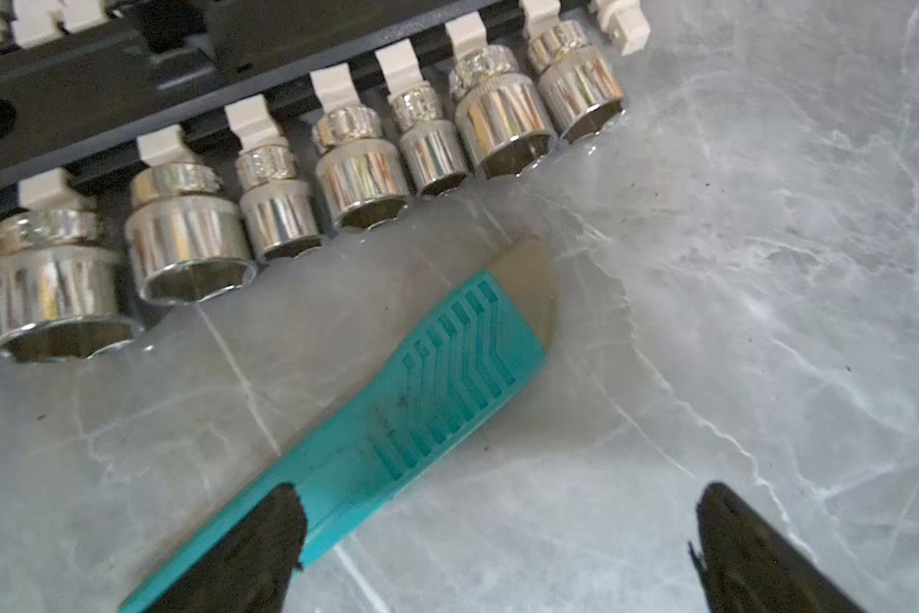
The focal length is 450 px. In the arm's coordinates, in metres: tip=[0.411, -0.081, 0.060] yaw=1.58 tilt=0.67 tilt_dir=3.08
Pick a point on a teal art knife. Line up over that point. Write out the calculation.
Teal art knife: pixel (415, 411)
Going straight down, the gripper lands at: (489, 460)
Gap right in the picture: about -0.022 m
Gap up in the picture: about 0.015 m
Picture right, in the arm's axes = (cos(yaw), sin(yaw)) = (cos(1.58), sin(1.58)) = (-0.009, 1.000)
Picture up, in the arm's axes = (-sin(yaw), cos(yaw)) = (-1.000, -0.009)
Move = gap right * picture right + gap up * picture up = -0.022 * (-0.009, 1.000) + 0.015 * (-1.000, -0.009) = (-0.015, -0.022) m
Target = tip + move = (0.411, -0.081) + (-0.015, -0.022) = (0.396, -0.103) m
Length of the move = sqrt((-0.015)^2 + (-0.022)^2) = 0.027 m
Already lined up (within 0.02 m)? 0.027 >= 0.02, so no
